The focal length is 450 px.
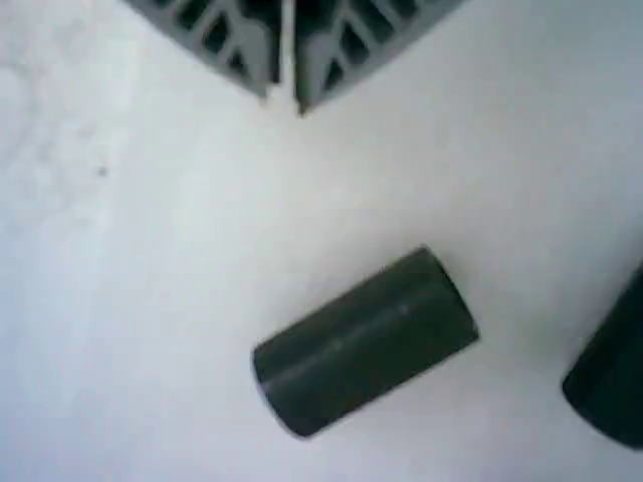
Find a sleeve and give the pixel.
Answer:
(367, 341)

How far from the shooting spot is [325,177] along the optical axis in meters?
0.193

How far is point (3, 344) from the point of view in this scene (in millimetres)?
168

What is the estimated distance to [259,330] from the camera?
174mm
